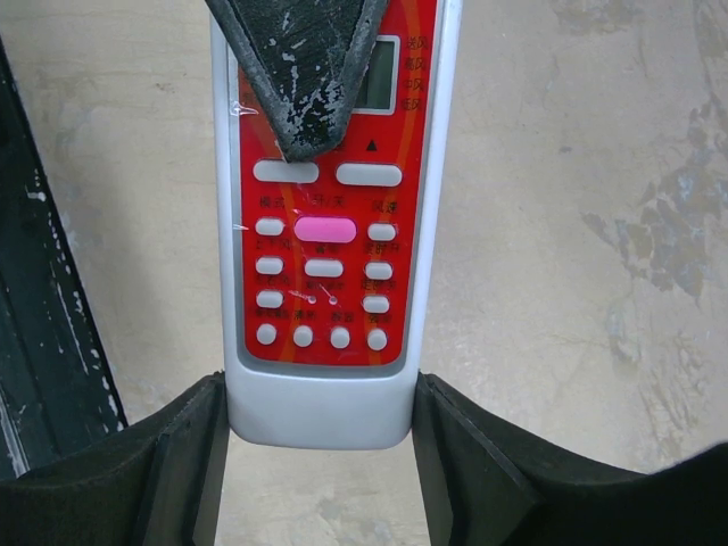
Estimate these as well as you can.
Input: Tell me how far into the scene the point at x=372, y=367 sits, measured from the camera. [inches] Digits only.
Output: 5.2
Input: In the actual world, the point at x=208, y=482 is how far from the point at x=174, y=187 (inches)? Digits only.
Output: 10.5
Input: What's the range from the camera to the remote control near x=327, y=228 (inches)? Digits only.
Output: 4.6
